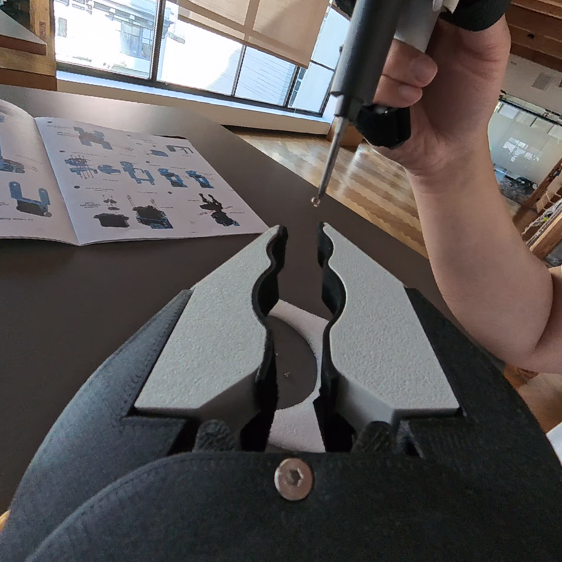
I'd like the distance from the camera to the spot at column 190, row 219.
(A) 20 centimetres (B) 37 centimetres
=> B
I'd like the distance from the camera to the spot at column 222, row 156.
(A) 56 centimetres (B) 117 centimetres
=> A
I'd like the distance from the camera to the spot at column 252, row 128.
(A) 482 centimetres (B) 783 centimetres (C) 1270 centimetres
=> A
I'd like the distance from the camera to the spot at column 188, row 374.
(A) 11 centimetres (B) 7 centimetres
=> B
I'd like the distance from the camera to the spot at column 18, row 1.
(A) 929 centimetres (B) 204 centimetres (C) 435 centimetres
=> B
